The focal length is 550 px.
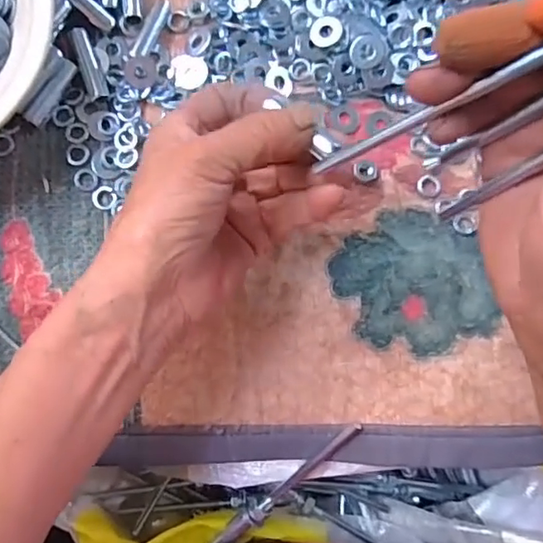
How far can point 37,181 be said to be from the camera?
0.994 ft

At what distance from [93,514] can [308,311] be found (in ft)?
0.675

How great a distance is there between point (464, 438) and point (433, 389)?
0.035m

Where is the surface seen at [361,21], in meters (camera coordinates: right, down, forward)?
(0.050, -0.146, 0.344)

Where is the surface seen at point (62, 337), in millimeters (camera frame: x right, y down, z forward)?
(-91, 29, 227)

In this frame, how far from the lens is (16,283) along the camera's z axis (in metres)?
0.289

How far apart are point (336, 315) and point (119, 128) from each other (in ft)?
0.542

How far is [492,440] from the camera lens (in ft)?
1.109

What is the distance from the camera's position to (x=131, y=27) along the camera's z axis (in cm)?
32.5

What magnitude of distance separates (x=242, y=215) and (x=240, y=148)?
0.151 ft

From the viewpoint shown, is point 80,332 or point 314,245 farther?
point 314,245

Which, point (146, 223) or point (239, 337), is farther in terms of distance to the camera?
point (239, 337)

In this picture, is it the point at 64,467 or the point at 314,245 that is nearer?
the point at 64,467

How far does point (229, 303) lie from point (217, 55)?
146 mm

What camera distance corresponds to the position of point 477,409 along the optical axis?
1.091 feet

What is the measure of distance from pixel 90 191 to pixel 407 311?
0.637ft

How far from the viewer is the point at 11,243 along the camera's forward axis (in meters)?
0.293

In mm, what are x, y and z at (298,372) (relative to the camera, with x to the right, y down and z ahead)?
(13, 60, 326)

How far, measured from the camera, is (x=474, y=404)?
33.2 cm

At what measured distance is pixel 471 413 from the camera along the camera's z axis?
332 millimetres

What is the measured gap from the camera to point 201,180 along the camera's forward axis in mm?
231
